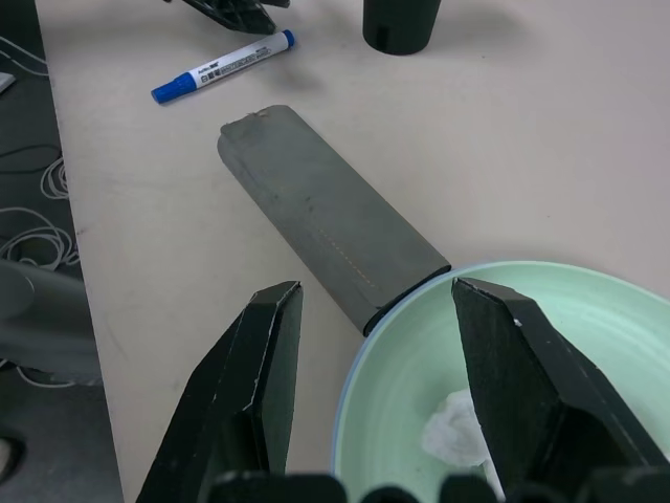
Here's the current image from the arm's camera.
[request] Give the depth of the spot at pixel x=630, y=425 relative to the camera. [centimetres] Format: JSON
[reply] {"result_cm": 5.4}
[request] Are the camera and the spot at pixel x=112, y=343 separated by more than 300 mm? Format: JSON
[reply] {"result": false}
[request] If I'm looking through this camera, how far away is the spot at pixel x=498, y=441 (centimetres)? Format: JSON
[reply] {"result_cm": 7.4}
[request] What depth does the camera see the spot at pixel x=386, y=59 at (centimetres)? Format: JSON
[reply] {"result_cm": 27.5}
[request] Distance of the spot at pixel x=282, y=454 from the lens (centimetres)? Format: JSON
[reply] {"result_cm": 7.2}
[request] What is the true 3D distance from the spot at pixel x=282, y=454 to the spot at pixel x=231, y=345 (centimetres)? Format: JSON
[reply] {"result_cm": 2.2}
